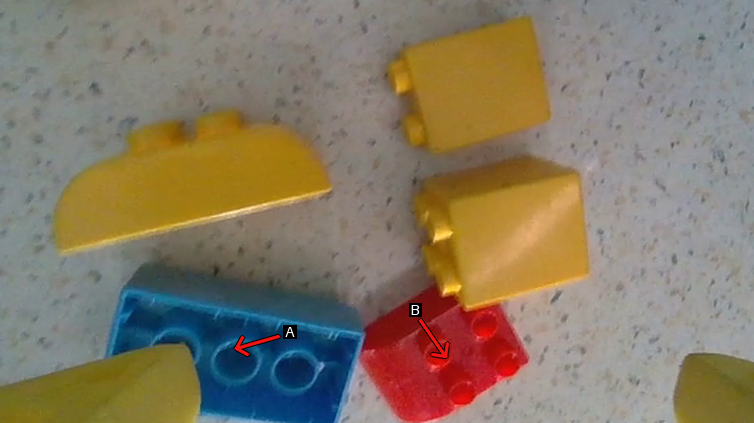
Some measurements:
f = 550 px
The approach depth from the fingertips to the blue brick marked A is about 5 cm.
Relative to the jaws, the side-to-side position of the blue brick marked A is 5 cm to the left.
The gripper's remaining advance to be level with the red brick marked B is 5 cm.
